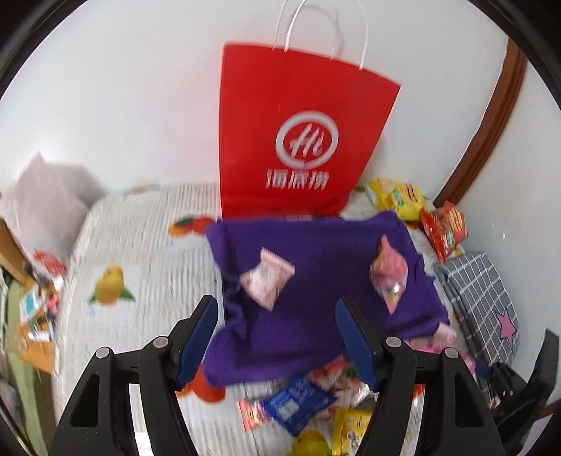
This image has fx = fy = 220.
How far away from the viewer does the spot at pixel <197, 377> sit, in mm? Depth: 202 mm.
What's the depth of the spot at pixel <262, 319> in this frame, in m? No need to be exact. Close to 0.26 m.
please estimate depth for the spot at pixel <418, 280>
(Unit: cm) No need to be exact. About 31 cm from the camera.
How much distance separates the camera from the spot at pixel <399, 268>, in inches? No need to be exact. I'd say 11 in.
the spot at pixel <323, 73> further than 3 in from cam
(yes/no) yes
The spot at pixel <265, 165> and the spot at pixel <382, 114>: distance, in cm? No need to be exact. Close to 18 cm.
